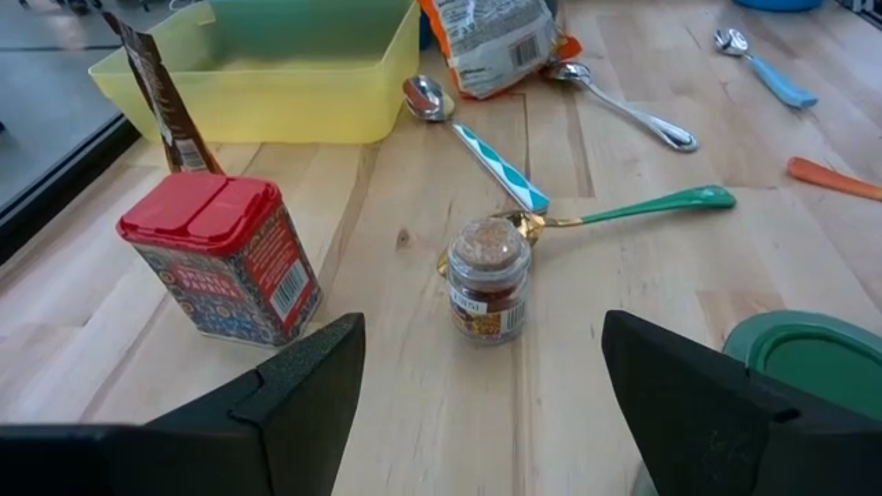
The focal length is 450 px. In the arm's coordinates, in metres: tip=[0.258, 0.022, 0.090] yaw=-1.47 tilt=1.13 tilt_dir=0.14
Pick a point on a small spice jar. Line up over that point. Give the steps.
Small spice jar: at (485, 280)
Going straight down, the gripper lands at: (491, 480)
Offset right in the picture ≈ 0.003 m
Offset up in the picture ≈ 0.068 m
Picture right, in the arm's axes = (cos(yaw), sin(yaw)) = (cos(-1.47), sin(-1.47)) = (0.101, -0.995)
Picture up, in the arm's axes = (-sin(yaw), cos(yaw)) = (0.995, 0.101)
Move = offset right × picture right + offset up × picture up = 0.003 × (0.101, -0.995) + 0.068 × (0.995, 0.101) = (0.068, 0.004) m
Target = tip + move = (0.258, 0.022) + (0.068, 0.004) = (0.326, 0.026) m
Distance to move = √(0.068² + 0.004²) = 0.068 m
Lined up already (within 0.02 m)? 0.068 ≥ 0.02, so no
